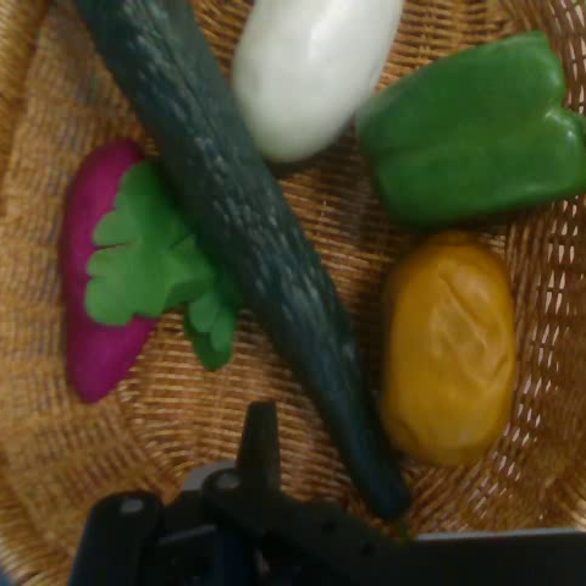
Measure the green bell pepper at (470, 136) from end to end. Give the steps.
True size ≈ 7.2 cm
Opposite edges: (371, 167), (564, 109)
Size in pixels = √((564 - 371)² + (167 - 109)²) = 202 px
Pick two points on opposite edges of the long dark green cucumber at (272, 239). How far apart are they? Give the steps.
True size ≈ 3.2 cm
Opposite edges: (227, 263), (299, 226)
Size in pixels = √((299 - 227)² + (263 - 226)²) = 81 px
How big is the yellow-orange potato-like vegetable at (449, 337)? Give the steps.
True size ≈ 9.1 cm
Opposite edges: (444, 464), (455, 231)
Size in pixels = √((455 - 444)² + (464 - 231)²) = 233 px
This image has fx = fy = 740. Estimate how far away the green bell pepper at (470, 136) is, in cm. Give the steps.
Depth = focal length · true size / size in pixels = 740 · 7.2 / 202 = 26.4 cm
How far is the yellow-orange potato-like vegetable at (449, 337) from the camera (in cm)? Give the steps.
Depth = focal length · true size / size in pixels = 740 · 9.1 / 233 = 28.9 cm
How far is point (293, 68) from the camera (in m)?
0.292
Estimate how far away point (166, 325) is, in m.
0.341
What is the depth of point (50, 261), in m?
0.326
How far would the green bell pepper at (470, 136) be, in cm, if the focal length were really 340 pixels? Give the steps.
Depth = focal length · true size / size in pixels = 340 · 7.2 / 202 = 12.1 cm
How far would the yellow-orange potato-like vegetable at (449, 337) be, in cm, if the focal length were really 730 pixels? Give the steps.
Depth = focal length · true size / size in pixels = 730 · 9.1 / 233 = 28.5 cm
